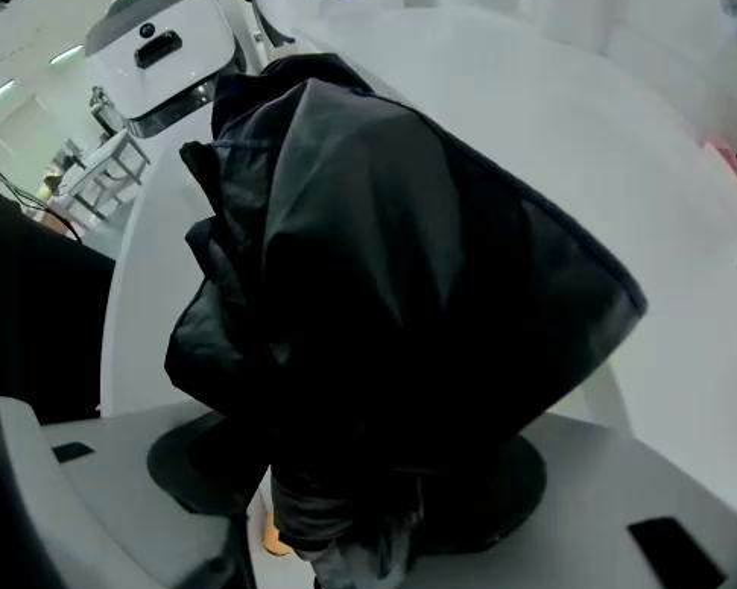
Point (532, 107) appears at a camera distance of 0.120 metres.
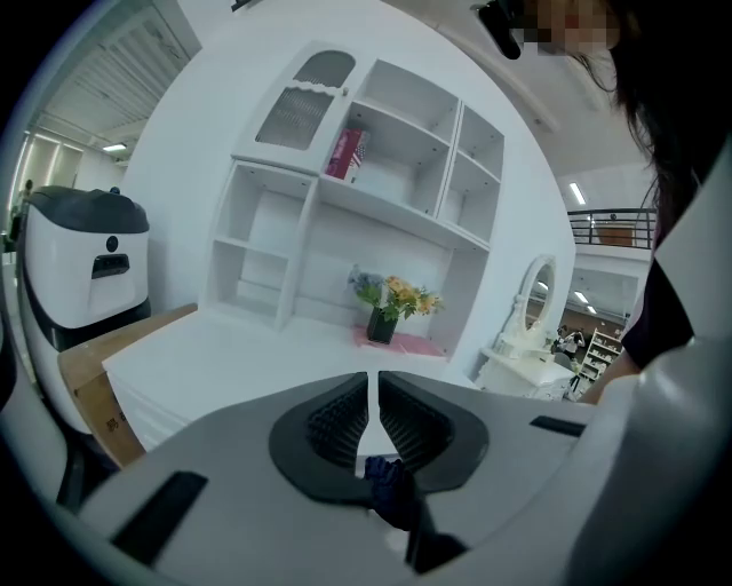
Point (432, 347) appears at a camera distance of 0.784 metres.
